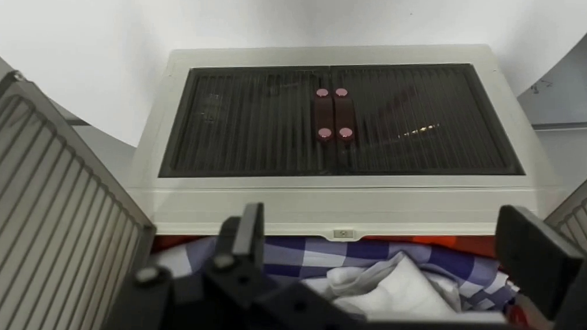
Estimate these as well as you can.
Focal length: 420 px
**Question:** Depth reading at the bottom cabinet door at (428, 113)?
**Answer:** around 20.2 inches

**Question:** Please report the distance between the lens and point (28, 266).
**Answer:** around 10.9 inches

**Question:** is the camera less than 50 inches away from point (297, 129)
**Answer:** yes

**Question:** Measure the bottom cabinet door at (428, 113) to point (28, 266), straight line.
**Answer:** around 16.9 inches

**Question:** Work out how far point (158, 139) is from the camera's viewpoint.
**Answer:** around 19.9 inches

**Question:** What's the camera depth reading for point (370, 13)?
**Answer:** around 22.8 inches

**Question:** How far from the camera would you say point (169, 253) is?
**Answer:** around 17.7 inches

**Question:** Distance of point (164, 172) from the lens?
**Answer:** around 18.4 inches

